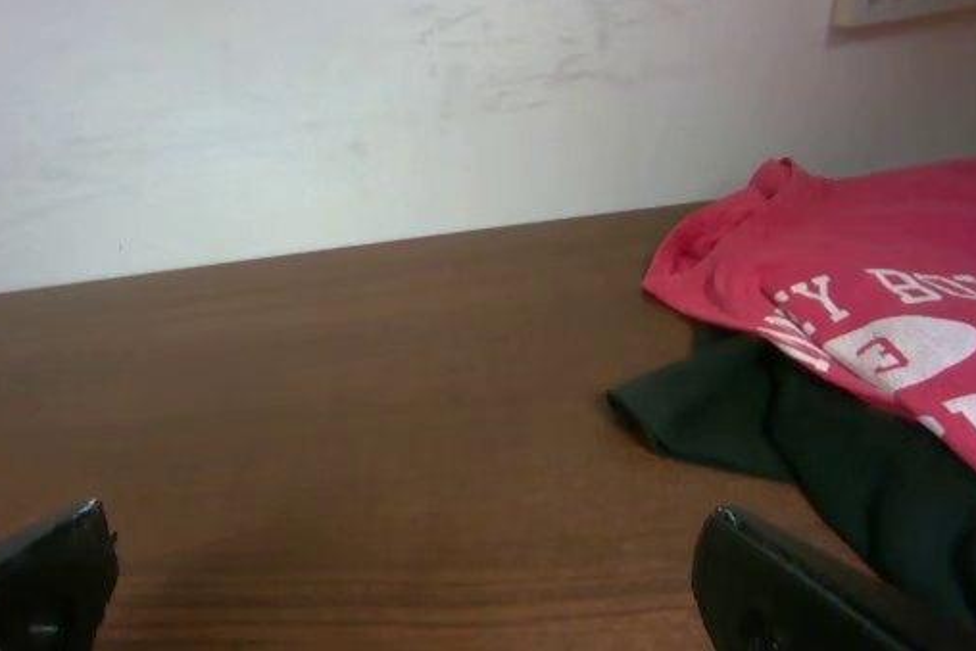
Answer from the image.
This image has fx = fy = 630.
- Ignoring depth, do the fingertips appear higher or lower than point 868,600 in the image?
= higher
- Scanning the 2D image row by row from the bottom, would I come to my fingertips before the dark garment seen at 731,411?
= yes
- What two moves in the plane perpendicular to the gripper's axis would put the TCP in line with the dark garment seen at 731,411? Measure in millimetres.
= right: 176, then down: 121
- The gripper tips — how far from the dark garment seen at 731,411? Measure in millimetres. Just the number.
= 300
